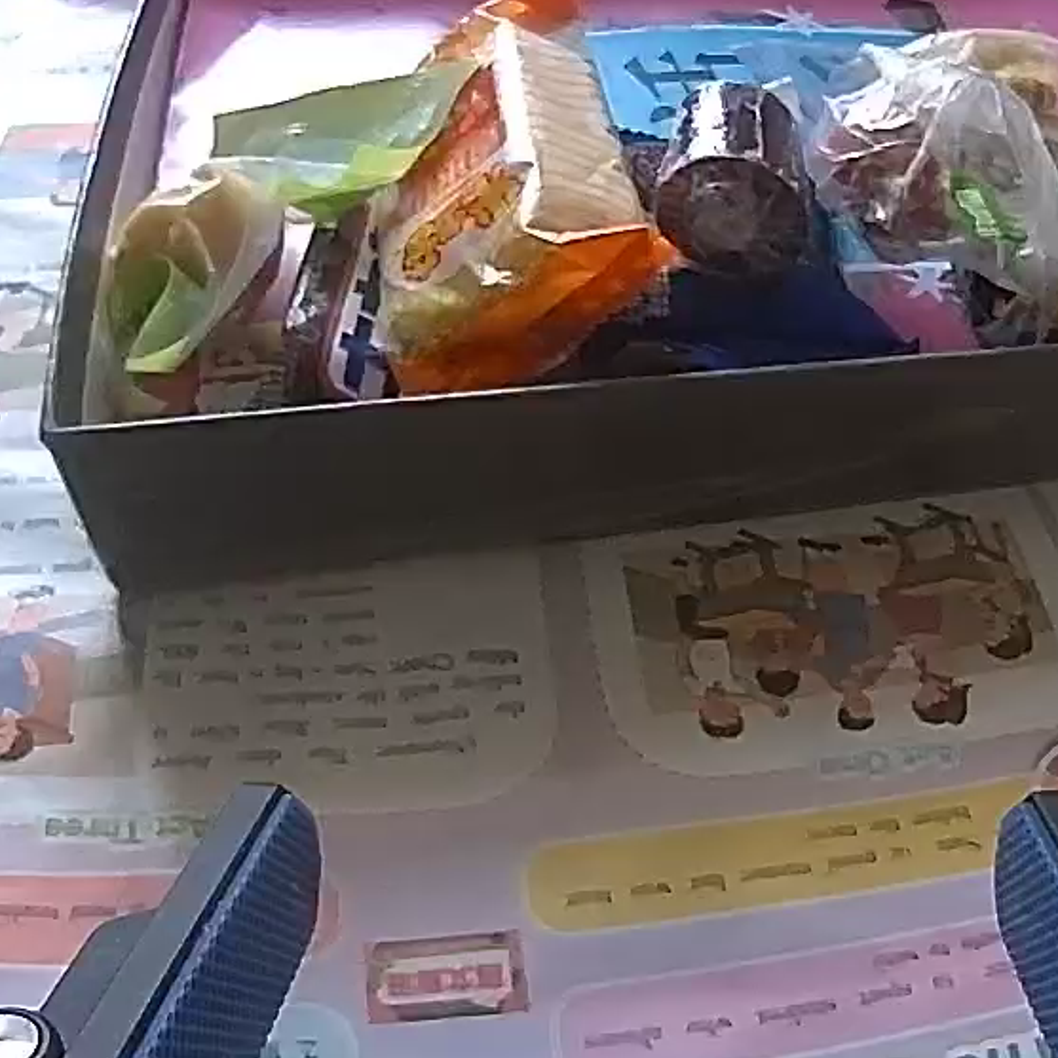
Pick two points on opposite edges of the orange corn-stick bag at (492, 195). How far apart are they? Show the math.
Physical size ~ 4.5 cm
Endpoints: (381, 234), (620, 151)
Size in the image = sqrt((620 - 381)**2 + (234 - 151)**2) = 253 px
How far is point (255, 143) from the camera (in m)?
0.243
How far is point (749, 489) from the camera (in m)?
0.210
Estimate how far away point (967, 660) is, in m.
0.201
